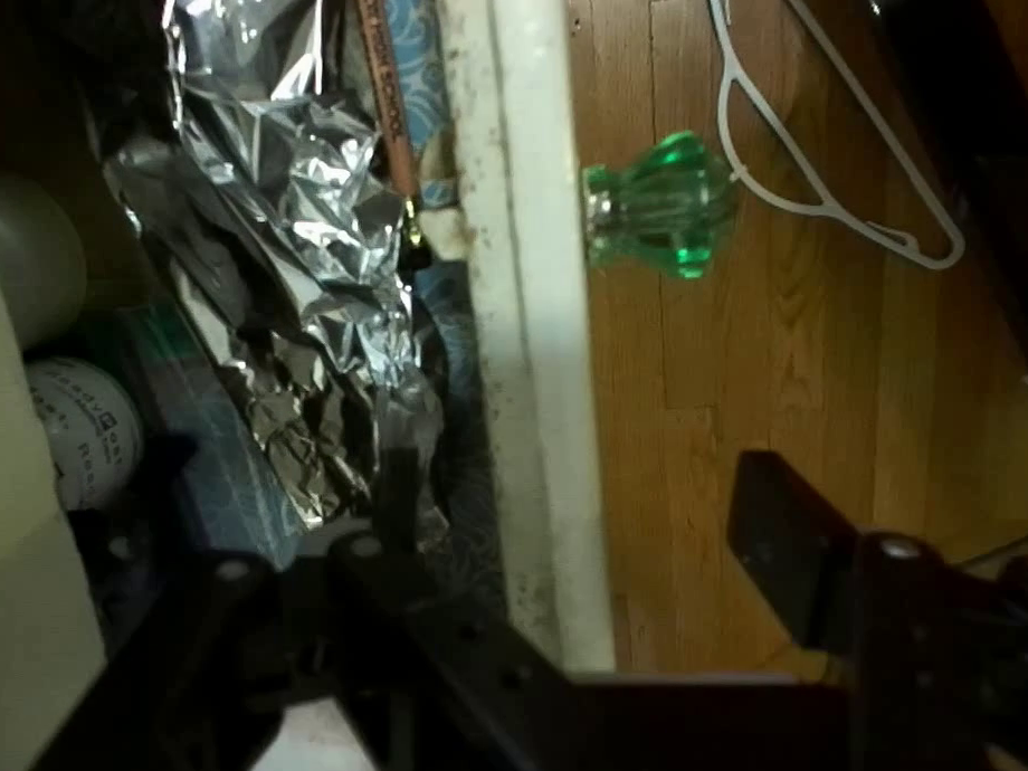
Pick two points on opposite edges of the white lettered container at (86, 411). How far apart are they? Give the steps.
Physical size ~ 4.8 cm
Edges: (71, 358), (110, 501)
Size in pixels = sqrt((110 - 71)**2 + (501 - 358)**2) = 148 px
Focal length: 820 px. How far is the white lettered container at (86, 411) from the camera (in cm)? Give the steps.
Distance = focal length * physical size / size in pixels = 820 * 4.8 / 148 = 26.6 cm
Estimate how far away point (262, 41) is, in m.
0.208
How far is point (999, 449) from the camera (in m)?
0.905
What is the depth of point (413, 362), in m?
0.231
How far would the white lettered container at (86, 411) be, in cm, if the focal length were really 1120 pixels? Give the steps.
Distance = focal length * physical size / size in pixels = 1120 * 4.8 / 148 = 36.3 cm
